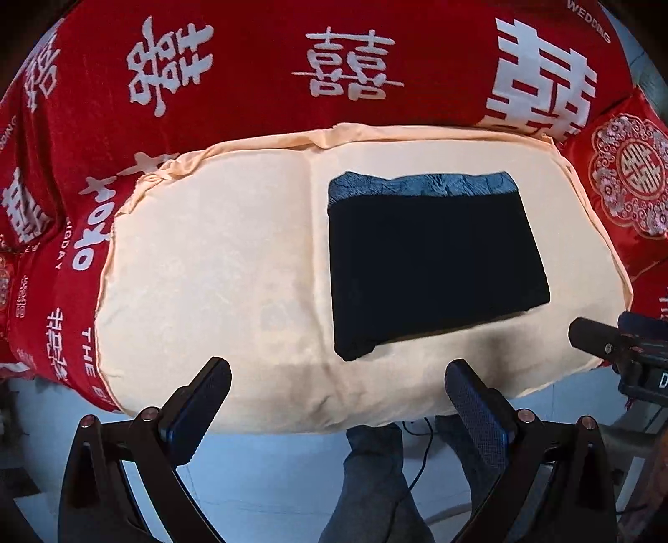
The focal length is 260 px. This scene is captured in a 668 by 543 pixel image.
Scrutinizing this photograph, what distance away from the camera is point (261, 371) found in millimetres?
324

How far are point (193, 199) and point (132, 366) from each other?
318mm

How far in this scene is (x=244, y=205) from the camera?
0.397m

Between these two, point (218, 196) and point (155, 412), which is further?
point (218, 196)

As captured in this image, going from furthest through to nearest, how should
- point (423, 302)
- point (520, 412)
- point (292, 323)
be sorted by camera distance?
point (292, 323), point (423, 302), point (520, 412)

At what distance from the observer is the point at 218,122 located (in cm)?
38.1

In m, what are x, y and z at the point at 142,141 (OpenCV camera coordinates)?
(-0.401, -0.297, 0.360)

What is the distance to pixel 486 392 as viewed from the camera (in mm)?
80

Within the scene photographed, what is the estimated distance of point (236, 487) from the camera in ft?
2.248

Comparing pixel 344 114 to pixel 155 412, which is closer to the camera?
pixel 155 412

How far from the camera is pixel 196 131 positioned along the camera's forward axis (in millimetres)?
386

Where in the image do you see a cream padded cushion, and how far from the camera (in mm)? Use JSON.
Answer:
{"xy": [209, 272], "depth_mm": 360}

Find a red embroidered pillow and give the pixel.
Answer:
[631,180]

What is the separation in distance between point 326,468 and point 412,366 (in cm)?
66.5

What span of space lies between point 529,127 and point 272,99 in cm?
53.7

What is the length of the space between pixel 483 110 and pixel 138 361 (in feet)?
2.560

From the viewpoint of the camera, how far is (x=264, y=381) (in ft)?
1.063

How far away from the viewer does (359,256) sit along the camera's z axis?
0.869 feet

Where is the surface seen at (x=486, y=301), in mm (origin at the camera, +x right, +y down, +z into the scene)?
(163, 18, 245)
